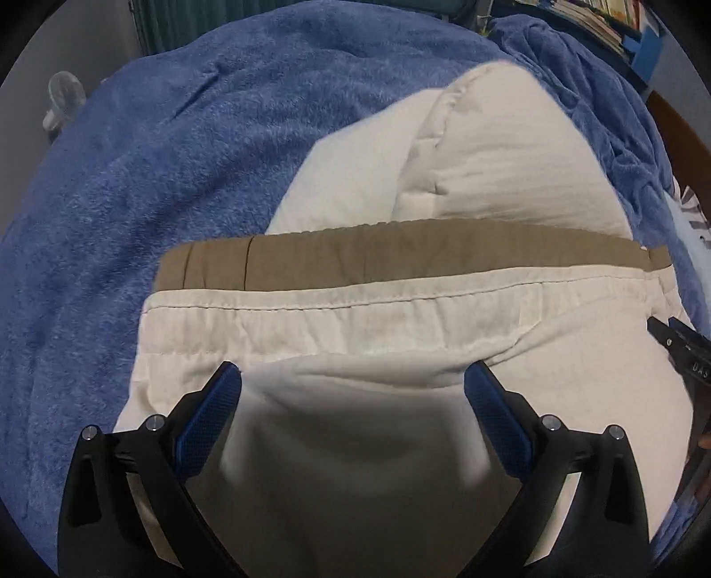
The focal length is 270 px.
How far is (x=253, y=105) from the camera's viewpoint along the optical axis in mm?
195

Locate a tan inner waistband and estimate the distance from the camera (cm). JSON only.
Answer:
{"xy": [400, 258], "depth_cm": 10.8}

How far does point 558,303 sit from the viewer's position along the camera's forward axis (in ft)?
0.32

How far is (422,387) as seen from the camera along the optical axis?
0.10m

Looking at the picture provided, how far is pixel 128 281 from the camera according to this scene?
5.78 inches

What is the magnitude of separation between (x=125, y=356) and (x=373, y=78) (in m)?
0.34

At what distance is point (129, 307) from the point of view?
0.462ft

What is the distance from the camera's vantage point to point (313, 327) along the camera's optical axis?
0.11m

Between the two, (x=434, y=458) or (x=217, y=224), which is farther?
(x=217, y=224)

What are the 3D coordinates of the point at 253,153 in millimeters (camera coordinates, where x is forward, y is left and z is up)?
(187, 79, 108)

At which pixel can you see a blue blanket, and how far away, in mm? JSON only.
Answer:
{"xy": [156, 178], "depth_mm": 162}

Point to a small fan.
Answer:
(62, 98)

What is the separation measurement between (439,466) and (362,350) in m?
0.06

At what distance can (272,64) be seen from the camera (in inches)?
10.90

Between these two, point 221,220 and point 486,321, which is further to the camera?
point 221,220

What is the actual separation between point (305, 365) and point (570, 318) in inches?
4.79

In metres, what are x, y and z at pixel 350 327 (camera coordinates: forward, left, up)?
(0.105, 0.001, -0.014)

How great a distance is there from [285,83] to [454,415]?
12.12 inches

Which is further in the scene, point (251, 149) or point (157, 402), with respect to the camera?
point (251, 149)

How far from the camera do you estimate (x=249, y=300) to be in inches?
4.35
